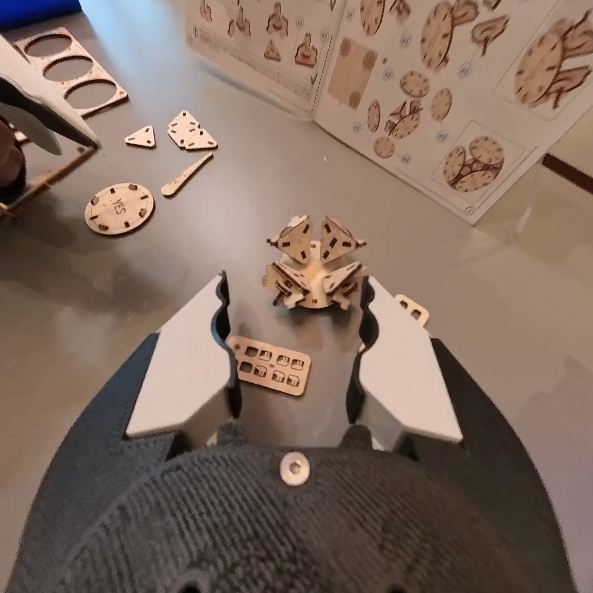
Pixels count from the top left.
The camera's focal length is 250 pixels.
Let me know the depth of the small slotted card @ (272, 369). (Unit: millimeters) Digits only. 152
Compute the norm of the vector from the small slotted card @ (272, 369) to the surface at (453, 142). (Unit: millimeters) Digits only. 208
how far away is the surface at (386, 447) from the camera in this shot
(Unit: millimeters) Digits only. 69
